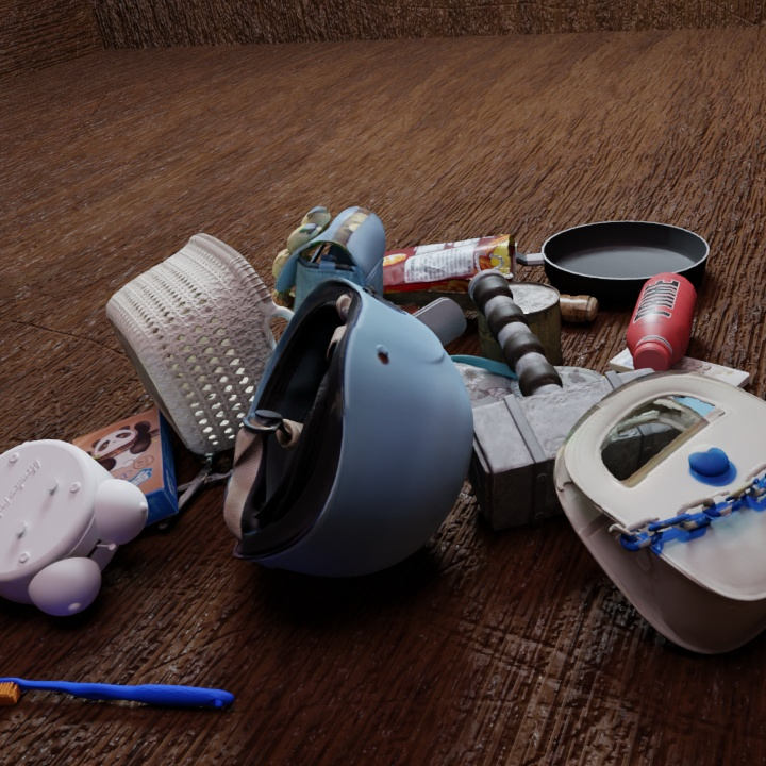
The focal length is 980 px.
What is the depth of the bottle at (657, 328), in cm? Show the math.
Edges: (668, 272), (654, 370)
Physical span across the line of sight ~ 10.1 cm
Span in the image = sqrt((668 - 654)**2 + (370 - 272)**2) = 99 px
Depth = focal length * physical span / span in the image = 980 * 10.1 / 99 = 100.0 cm
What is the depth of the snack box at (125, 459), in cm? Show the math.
Edges: (112, 423), (156, 524)
Physical span across the line of sight ~ 10.0 cm
Span in the image = sqrt((156 - 112)**2 + (524 - 423)**2) = 110 px
Depth = focal length * physical span / span in the image = 980 * 10.0 / 110 = 89.1 cm
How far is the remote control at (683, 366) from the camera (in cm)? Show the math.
Edges: (610, 359), (750, 377)
Physical span across the line of sight ~ 14.4 cm
Span in the image = sqrt((750 - 610)**2 + (377 - 359)**2) = 141 px
Depth = focal length * physical span / span in the image = 980 * 14.4 / 141 = 100.1 cm
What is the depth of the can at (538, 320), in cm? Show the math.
Edges: (477, 322), (561, 322)
Physical span across the line of sight ~ 9.1 cm
Span in the image = 561 - 477 = 84 px
Depth = focal length * physical span / span in the image = 980 * 9.1 / 84 = 106.2 cm
